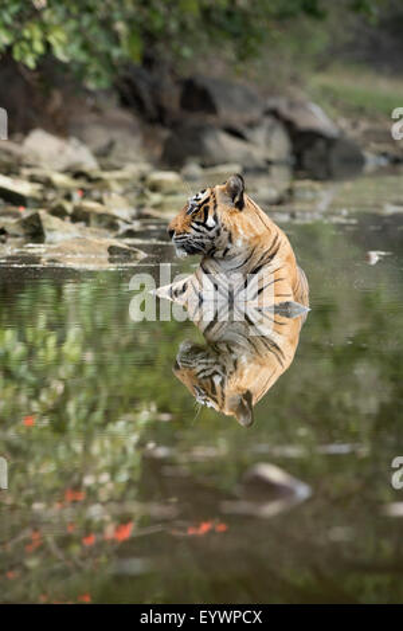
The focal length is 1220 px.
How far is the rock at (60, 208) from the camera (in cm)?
1502.7
